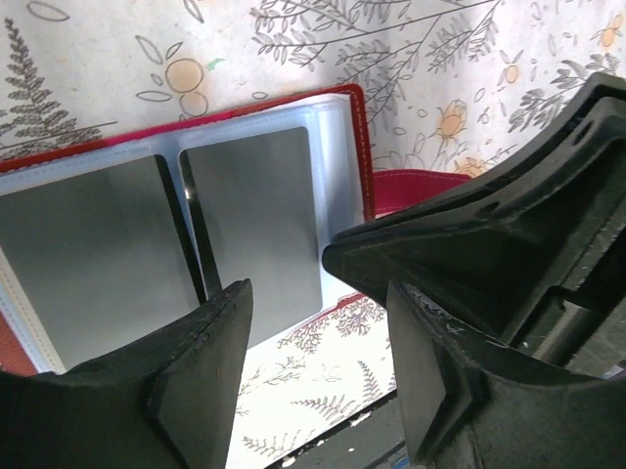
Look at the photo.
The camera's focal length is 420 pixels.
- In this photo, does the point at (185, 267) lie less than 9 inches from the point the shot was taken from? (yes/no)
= yes
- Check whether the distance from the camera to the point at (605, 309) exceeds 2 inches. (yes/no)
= yes
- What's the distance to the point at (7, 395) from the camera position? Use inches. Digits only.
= 1.5
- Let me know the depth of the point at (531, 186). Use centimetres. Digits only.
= 11.6
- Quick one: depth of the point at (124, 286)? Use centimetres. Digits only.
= 14.9
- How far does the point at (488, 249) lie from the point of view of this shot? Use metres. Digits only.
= 0.134
